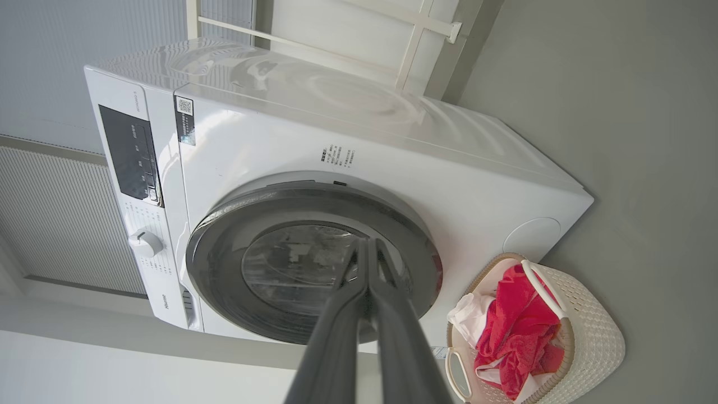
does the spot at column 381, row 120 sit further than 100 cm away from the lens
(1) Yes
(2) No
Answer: (2)
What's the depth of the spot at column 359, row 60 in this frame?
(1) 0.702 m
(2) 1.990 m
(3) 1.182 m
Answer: (3)
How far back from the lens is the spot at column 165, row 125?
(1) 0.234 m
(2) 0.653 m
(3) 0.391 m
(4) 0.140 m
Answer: (3)
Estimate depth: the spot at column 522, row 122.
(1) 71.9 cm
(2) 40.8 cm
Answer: (1)
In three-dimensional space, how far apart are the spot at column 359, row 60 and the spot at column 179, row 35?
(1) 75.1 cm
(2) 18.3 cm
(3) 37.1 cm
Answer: (1)
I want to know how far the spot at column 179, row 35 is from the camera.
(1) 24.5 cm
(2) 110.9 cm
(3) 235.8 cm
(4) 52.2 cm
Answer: (2)
